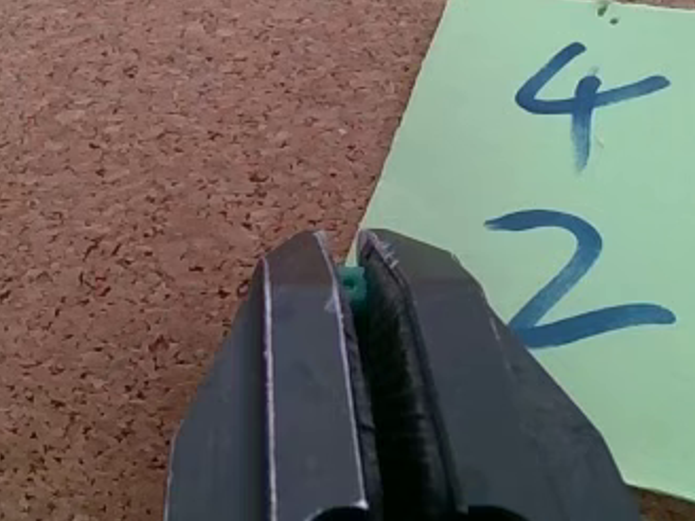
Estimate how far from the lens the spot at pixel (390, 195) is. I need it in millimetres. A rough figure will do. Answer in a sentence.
It's about 122 millimeters away.

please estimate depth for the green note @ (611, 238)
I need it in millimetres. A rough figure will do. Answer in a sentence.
Its depth is about 116 millimeters.

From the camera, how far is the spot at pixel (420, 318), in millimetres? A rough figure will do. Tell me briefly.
Looks like 79 millimeters.

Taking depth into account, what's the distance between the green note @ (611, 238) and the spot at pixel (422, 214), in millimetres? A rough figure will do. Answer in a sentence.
My estimate is 25 millimeters.

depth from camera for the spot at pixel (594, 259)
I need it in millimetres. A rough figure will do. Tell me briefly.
Somewhere near 114 millimeters.

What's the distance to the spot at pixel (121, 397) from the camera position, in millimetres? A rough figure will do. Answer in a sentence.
The camera is 104 millimeters from the spot at pixel (121, 397).

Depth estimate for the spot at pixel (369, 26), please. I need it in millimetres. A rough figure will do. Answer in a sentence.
The spot at pixel (369, 26) sits about 144 millimeters away.

